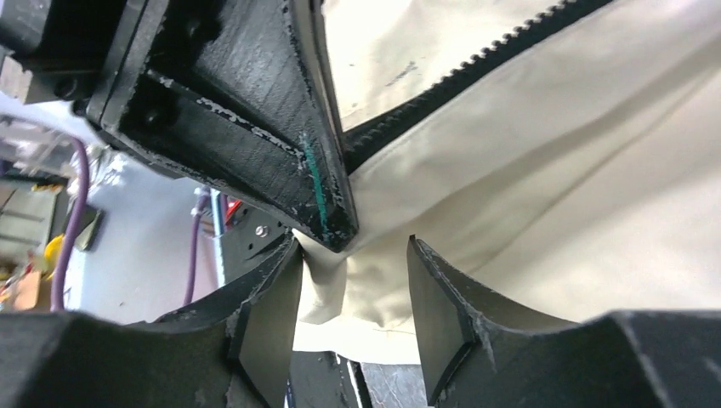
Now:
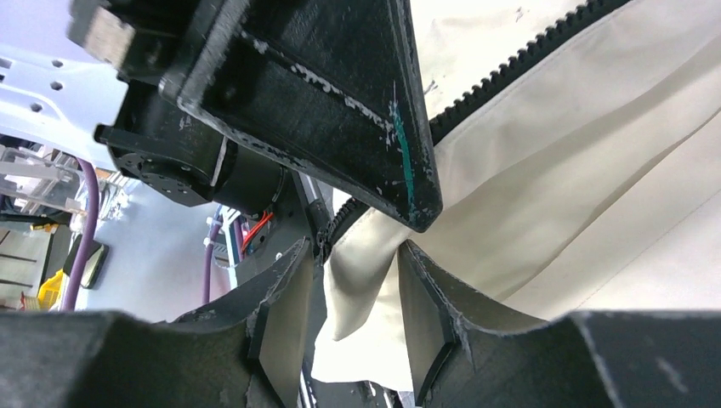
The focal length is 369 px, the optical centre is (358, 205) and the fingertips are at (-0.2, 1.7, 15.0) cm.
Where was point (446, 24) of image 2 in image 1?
[427, 3]
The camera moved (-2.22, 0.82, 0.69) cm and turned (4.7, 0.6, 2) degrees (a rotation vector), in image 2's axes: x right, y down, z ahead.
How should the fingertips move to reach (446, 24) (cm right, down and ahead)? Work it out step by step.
Same point in image 1: (427, 3)
Lens distortion: small
Corrected for the turn = (427, 3) rotated by (-4.7, -0.6, -2) degrees = (414, 39)
Disparity in x = 414 − 446 = -32 px
Pixels from centre = 414 − 358 = 56 px
Depth = (focal length × move right − pixels from centre × move ahead) ÷ disparity = (369 × (-2.22) − 56 × 0.69) ÷ (-32) = (-819.18 − 38.64) ÷ (-32) = -857.82 ÷ (-32) = 26.8 cm
Right of the camera ≈ 6.5 cm
Down from the camera ≈ -13.3 cm
From the fingertips = (right, down, depth) − fingertips = (6.5, -13.3, 26.8) − (-0.2, 1.7, 15.0) = (6.7, -15.0, 11.8) cm
Between the fingers? no
